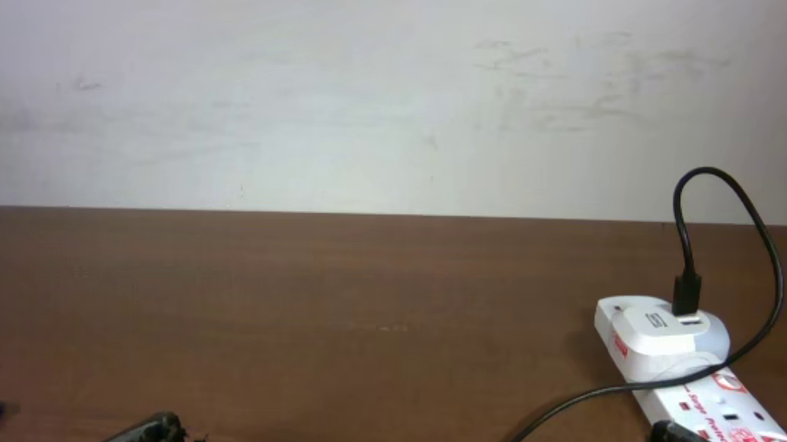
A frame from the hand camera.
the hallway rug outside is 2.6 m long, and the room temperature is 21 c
**What is the forward (approach-axis) distance from the jaw tips to the socket seen at (731, 416), in cm? Tell me briefly.**
Looks like 15.3cm.

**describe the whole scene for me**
a brown table or desk surface sits against a pale wall with some faint smudges on it. on the right there's a white power strip with a white adapter plugged in, and a black cable loops up out of the adapter and back down across the strip. dark bits of what may be the gripper poke in along the bottom edge.

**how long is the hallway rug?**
2.6 m long

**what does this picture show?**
a mostly bare brown surface against a scuffed pale wall, with a white power strip, a plugged-in adapter and a black cable on the right.

**Would the gripper have to move left or right to meet the socket seen at (731, 416)? Tell me briefly.**
My answer: right.

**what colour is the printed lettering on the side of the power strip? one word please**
red

